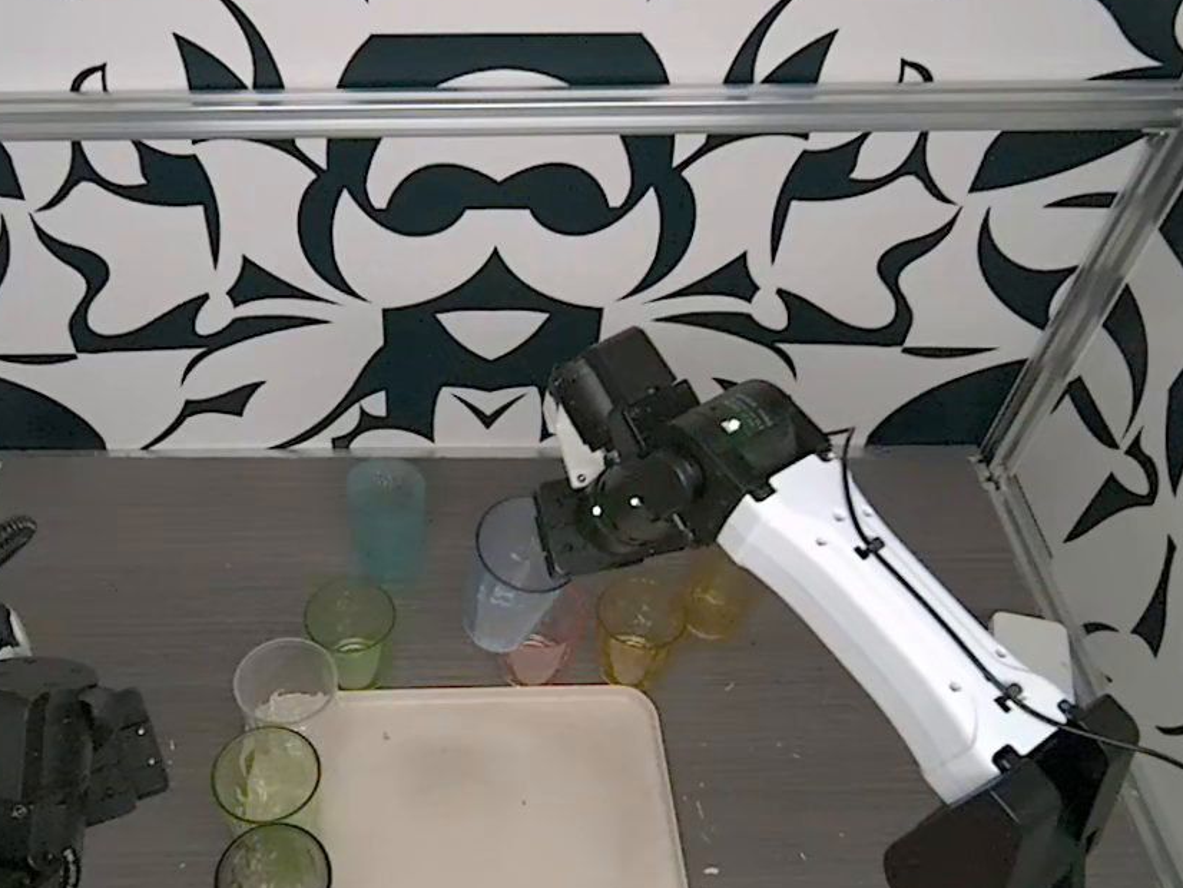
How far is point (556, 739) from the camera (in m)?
1.012
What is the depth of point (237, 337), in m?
1.153
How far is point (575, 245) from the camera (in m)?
1.086
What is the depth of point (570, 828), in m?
0.944
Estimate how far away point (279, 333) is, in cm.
114.7
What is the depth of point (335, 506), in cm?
101.3
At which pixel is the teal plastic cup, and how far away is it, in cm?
(384, 500), 108.9 cm
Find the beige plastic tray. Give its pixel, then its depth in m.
(479, 837), 0.936 m
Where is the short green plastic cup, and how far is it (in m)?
(354, 622), 1.071 m
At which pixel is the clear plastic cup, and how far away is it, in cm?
(278, 679), 90.6 cm
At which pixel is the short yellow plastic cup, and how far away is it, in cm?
(633, 626), 105.9 cm
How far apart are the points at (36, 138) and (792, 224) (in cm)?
72.2
